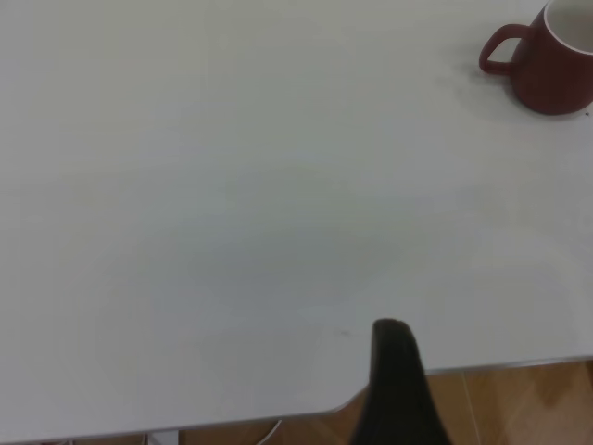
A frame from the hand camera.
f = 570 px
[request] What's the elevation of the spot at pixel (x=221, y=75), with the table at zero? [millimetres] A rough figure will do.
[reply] 0
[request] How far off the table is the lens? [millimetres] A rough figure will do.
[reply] 471
